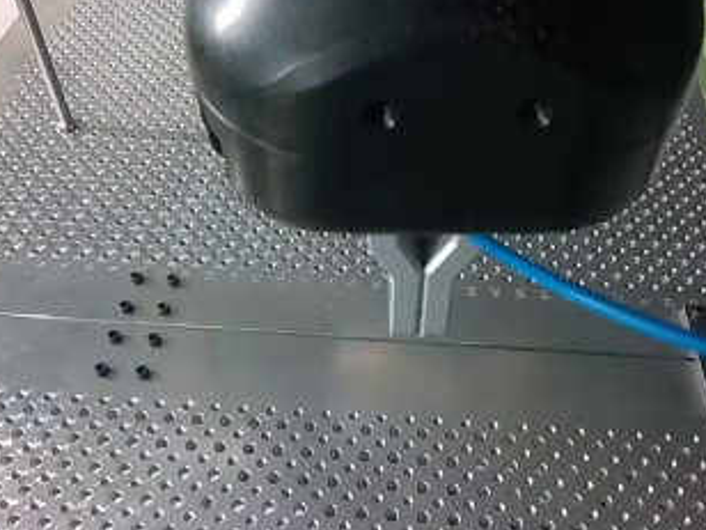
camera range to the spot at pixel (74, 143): 69.8 cm
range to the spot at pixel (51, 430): 48.7 cm
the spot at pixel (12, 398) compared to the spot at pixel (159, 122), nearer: the spot at pixel (12, 398)
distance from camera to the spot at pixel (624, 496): 45.5 cm
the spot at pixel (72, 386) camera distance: 51.1 cm
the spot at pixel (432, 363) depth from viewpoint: 52.6 cm
